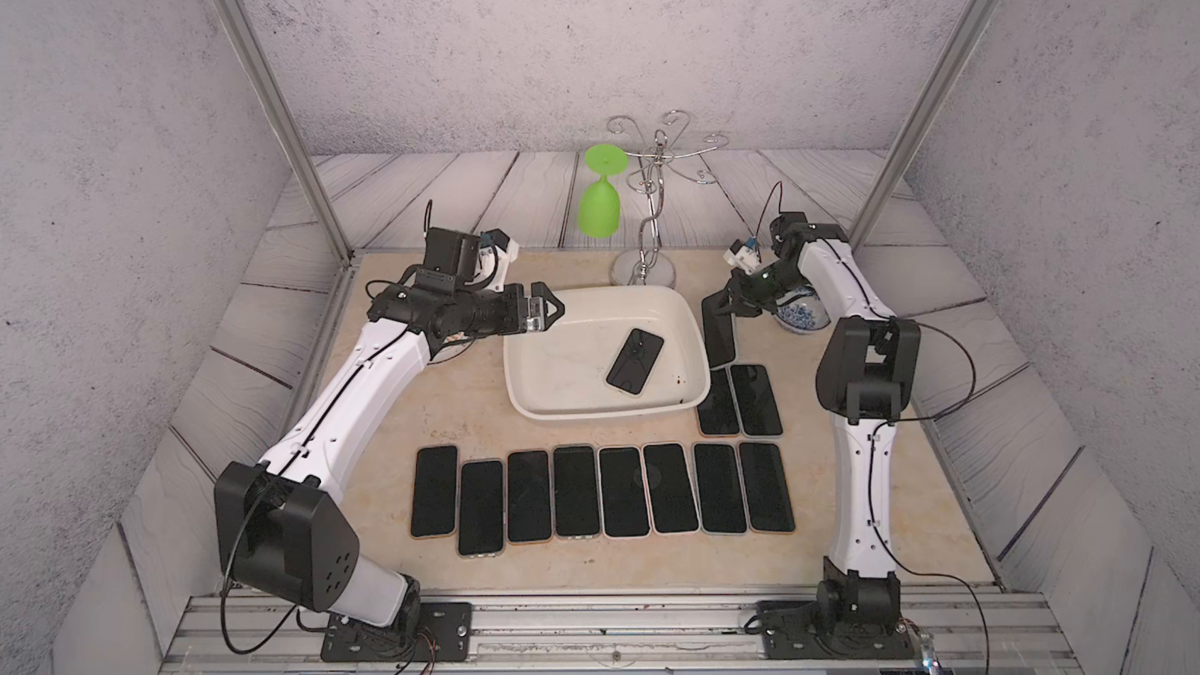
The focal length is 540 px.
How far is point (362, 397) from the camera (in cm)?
48.8
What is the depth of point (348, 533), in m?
0.459
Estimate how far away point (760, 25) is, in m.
0.896
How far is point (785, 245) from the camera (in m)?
0.829
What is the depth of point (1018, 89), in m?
0.804
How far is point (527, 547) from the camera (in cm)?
83.0
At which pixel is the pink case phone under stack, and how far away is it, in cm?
(641, 346), 105.7 cm
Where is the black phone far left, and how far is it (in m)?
(481, 491), 0.878 m
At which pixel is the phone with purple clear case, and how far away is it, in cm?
(435, 468), 90.1 cm
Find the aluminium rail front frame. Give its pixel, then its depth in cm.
(972, 642), 74.8 cm
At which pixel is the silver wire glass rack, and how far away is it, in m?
(665, 147), 0.941 m
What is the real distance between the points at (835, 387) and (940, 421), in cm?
50.7
